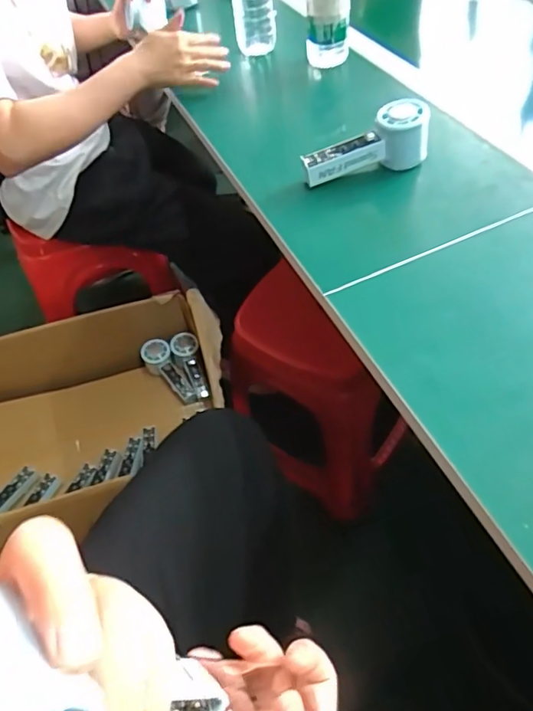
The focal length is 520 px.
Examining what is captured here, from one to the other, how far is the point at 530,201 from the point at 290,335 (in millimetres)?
426

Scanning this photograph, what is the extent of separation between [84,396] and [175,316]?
277 millimetres

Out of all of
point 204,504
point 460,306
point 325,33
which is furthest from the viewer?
point 325,33

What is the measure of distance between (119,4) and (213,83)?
0.294 m

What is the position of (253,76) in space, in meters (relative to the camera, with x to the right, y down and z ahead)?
(-0.023, -0.471, 0.877)

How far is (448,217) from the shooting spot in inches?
22.46

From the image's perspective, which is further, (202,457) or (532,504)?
(202,457)

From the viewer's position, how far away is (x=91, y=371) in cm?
111.1

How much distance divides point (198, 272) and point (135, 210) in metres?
0.219

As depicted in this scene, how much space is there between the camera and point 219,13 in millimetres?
1213

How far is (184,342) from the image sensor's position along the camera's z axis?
110.1 centimetres

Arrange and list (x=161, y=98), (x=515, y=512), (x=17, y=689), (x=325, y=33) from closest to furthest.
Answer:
(x=17, y=689) → (x=515, y=512) → (x=325, y=33) → (x=161, y=98)

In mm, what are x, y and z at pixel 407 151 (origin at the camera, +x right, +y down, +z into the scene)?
(168, -243, 617)

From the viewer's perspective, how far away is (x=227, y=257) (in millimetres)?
1148

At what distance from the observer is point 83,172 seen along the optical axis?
98.0cm

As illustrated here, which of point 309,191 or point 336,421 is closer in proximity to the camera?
point 309,191

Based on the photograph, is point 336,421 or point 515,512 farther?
point 336,421

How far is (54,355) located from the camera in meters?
1.059

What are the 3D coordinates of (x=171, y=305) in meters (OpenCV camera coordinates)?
(-0.189, -0.100, 1.031)

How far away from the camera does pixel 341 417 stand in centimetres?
89.4

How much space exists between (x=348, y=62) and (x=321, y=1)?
10.4 centimetres

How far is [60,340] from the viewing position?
1039 millimetres

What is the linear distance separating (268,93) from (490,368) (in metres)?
0.650
